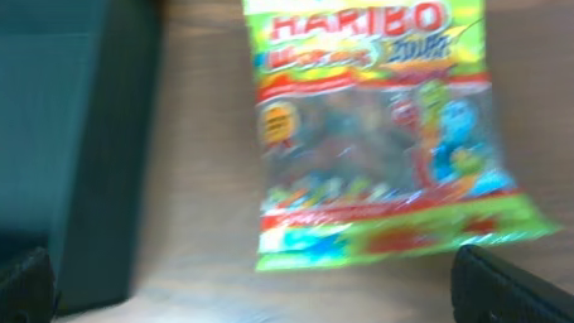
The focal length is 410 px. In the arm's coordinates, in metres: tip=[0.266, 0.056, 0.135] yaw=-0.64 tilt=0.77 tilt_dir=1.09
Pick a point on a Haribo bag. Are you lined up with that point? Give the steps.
Haribo bag: at (391, 184)
Going straight down, the gripper lands at: (286, 275)
Error right in the image ≈ 0.059 m
Error up in the image ≈ 0.046 m
Image right, in the arm's axes = (cos(yaw), sin(yaw)) = (cos(-0.64), sin(-0.64)) = (0.802, -0.597)
Image up, in the arm's axes = (-sin(yaw), cos(yaw)) = (0.597, 0.802)
Move = error right * image right + error up * image up = 0.059 * (0.802, -0.597) + 0.046 * (0.597, 0.802) = (0.075, 0.002) m
Goal = tip + move = (0.266, 0.056) + (0.075, 0.002) = (0.341, 0.058) m
Length of the move = sqrt(0.075^2 + 0.002^2) = 0.075 m
Lined up (within 0.02 m)? 0.075 >= 0.02, so no
